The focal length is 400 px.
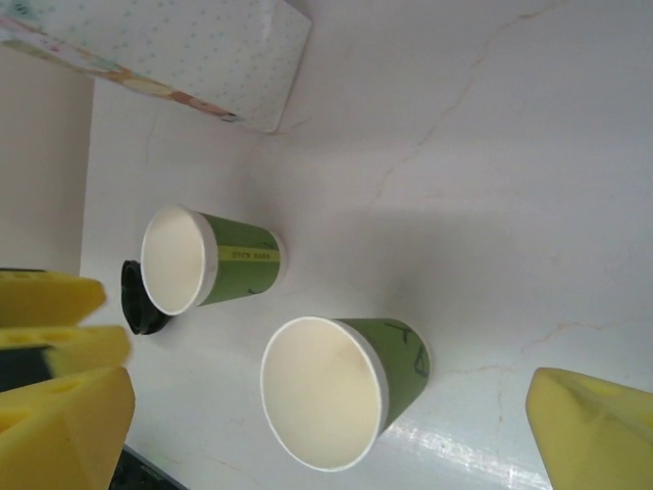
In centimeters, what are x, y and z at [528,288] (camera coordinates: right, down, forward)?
(13.6, 2.9, 26.7)

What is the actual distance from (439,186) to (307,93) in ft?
0.548

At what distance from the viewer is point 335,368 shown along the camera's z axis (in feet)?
1.023

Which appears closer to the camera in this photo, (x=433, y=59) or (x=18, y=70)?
(x=433, y=59)

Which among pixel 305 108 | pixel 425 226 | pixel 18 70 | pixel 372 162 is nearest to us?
pixel 425 226

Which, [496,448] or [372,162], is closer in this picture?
[496,448]

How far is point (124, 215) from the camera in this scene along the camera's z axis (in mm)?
581

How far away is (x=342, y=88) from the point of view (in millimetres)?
363

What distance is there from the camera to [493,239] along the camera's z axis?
281 mm

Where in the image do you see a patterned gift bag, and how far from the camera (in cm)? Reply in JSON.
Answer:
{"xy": [174, 52], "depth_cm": 30.0}

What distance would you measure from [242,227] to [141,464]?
382 millimetres

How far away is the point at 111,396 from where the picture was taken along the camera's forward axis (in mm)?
86

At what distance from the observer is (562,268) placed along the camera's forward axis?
0.838 ft

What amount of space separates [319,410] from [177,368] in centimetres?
28.4

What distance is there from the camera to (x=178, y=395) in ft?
1.600

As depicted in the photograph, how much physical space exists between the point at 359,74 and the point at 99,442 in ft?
1.119

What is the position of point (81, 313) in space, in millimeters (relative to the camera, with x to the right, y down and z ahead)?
(-144, 41, 235)

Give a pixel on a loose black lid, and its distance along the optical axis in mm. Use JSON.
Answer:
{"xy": [138, 298], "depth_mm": 503}

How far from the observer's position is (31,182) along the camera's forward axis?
0.643 m
